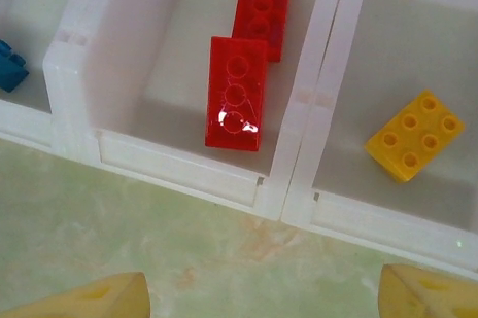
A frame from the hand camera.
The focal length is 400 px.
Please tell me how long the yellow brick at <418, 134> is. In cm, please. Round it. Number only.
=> 5
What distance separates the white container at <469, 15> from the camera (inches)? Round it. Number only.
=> 11
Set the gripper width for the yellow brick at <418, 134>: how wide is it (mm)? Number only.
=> 31
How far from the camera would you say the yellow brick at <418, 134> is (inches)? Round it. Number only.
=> 9
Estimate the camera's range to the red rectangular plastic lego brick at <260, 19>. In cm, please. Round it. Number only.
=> 25
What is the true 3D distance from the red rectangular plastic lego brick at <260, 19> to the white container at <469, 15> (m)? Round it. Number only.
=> 0.14
